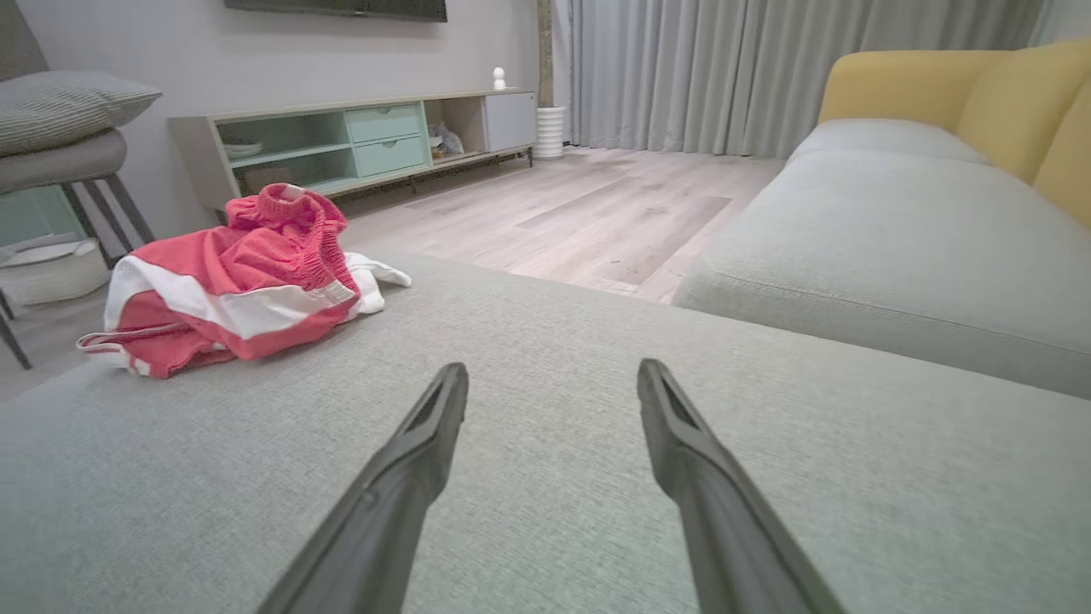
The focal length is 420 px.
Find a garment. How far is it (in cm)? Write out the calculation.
Position in the image: (244, 288)
Edge pixels: (89, 355), (337, 240)
Apparent size = √((337 − 89)² + (355 − 240)²) = 273 px
Actual size ≈ 21.1 cm
Depth = focal length × actual size / apparent size = 420 × 21.1 / 273 = 32.5 cm
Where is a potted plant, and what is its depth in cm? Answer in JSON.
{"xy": [551, 113], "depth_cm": 309.0}
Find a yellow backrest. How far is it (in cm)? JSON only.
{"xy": [1006, 95], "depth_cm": 129.7}
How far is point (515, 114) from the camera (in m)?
2.708
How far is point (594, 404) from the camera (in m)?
0.256
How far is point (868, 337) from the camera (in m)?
0.461
